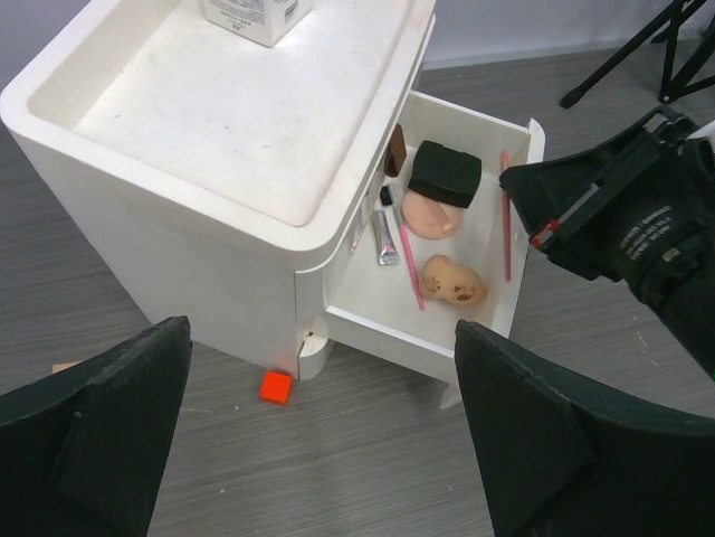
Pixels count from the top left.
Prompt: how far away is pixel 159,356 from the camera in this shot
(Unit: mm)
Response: 120mm.

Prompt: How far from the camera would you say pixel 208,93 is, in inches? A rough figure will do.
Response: 12in.

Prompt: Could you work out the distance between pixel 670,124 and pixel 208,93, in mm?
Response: 267mm.

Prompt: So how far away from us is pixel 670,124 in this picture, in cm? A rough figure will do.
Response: 25cm.

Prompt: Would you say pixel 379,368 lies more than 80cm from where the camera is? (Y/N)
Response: N.

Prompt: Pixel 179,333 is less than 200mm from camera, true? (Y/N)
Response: Y.

